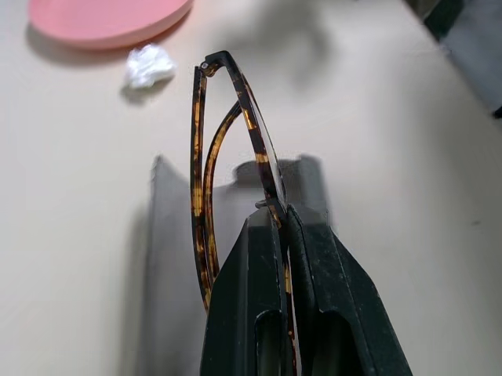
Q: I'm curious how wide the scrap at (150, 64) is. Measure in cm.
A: Something like 4.4 cm.
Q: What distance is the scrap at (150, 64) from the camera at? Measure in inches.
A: The scrap at (150, 64) sits about 10.9 in away.
